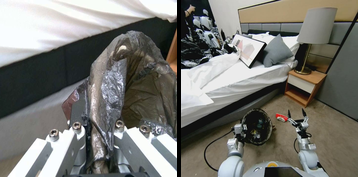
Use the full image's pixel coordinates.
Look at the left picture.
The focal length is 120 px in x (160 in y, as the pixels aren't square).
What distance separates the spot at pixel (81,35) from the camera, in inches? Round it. 18 in
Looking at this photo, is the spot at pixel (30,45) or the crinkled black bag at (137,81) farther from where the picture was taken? the spot at pixel (30,45)
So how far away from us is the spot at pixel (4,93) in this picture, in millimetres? 398 mm
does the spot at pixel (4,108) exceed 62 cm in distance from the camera no
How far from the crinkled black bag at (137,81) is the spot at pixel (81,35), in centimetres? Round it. 33 cm
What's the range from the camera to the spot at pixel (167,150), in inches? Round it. 3 in
